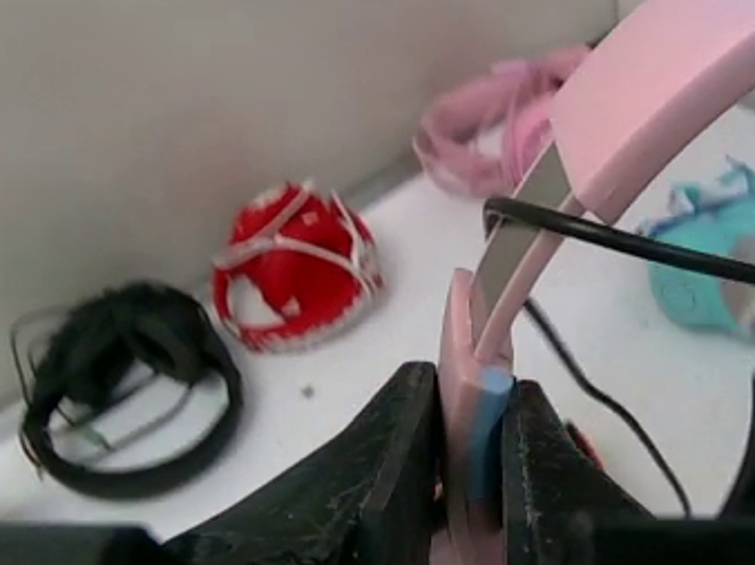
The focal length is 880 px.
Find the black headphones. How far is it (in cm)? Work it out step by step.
Pixel: (150, 322)
Edge pixels: (84, 494), (191, 295)
Size in the image = √((191 - 84)² + (494 - 295)²) = 226 px
Real size ≈ 17.3 cm
Depth = focal length · real size / size in the image = 880 · 17.3 / 226 = 67.4 cm
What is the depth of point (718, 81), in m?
0.096
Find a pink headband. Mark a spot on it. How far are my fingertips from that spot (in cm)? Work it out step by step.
Where the fingertips would meet: pixel (469, 394), depth ≈ 14.9 cm
Pink headband: pixel (512, 97), depth ≈ 84.4 cm
Ahead = object depth - fingertip depth = 84.4 - 14.9 = 69.5 cm
Right of the fingertips ≈ 1.3 cm
Down from the fingertips ≈ -20.8 cm
Distance = √(ahead² + right² + down²) = √(69.5² + 1.3² + (-20.8)²) = 72.6 cm
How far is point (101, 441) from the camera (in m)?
0.692
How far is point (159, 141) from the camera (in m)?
0.715
